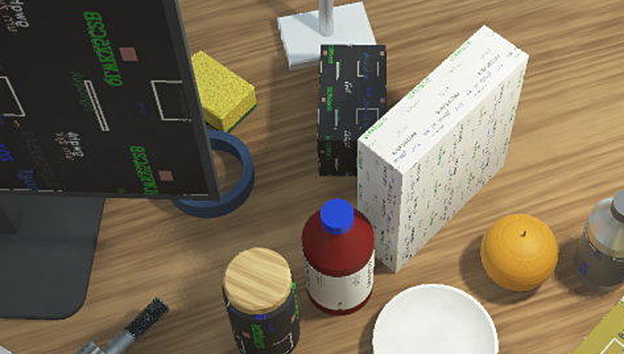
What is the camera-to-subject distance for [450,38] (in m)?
1.210

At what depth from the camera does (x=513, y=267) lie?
989mm

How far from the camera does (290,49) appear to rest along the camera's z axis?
3.910 ft

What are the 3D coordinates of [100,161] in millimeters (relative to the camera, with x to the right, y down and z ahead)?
(-190, -14, 928)

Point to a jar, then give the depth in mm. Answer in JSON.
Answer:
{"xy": [261, 304], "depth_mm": 901}

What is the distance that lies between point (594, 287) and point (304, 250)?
0.306 metres

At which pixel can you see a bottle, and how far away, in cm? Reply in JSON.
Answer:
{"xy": [338, 258], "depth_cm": 93.9}

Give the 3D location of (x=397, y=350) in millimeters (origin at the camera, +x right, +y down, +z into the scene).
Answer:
(85, 170, 1008)

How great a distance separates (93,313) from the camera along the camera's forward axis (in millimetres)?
1047

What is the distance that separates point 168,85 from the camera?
81.9 cm

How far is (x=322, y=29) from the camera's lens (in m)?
1.189

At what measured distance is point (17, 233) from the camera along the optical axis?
1.086 meters

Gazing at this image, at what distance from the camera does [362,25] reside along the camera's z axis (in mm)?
1206

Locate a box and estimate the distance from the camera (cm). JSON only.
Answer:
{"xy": [348, 103], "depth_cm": 107.8}
